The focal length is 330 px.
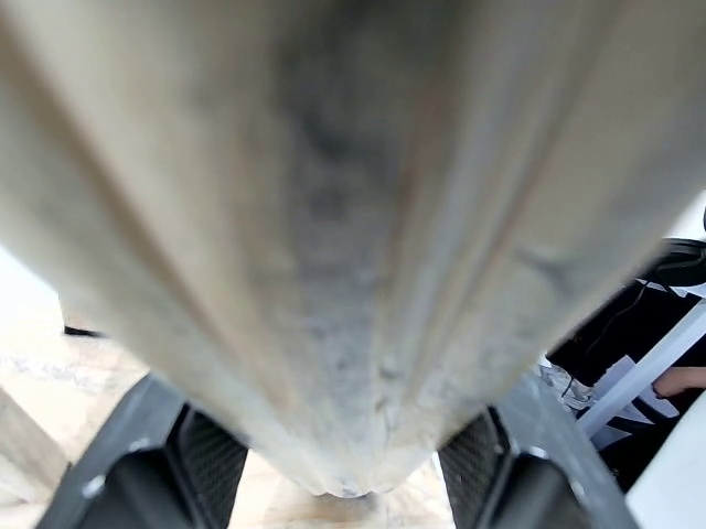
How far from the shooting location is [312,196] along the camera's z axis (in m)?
0.047

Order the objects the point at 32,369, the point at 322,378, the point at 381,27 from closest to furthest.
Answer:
the point at 381,27 → the point at 322,378 → the point at 32,369

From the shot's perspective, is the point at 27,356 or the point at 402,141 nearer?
the point at 402,141

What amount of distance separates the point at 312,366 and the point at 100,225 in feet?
0.134

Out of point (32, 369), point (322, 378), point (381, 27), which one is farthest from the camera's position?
point (32, 369)

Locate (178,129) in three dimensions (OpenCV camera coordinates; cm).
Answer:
(-2.5, -2.2, 4.8)

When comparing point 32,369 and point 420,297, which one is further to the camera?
point 32,369

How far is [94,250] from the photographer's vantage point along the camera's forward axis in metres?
0.053

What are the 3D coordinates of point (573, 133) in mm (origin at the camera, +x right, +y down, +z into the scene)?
(30, -20, 45)

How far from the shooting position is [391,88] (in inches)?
1.69

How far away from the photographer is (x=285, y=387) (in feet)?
0.210

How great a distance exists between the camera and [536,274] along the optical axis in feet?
0.166

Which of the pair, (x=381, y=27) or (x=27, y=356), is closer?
(x=381, y=27)

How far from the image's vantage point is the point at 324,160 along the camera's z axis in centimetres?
4.6

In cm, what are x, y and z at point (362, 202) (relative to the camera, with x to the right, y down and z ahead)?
(0.1, -1.1, 4.7)

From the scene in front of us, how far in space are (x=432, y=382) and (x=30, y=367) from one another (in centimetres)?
23.5

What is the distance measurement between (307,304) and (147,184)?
3.0 centimetres

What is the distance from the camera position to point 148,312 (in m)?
0.056

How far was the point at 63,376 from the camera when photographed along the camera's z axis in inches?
7.45

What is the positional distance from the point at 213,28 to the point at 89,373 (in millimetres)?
221

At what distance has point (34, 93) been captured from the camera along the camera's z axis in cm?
5.4

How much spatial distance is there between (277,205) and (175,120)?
1.9 cm
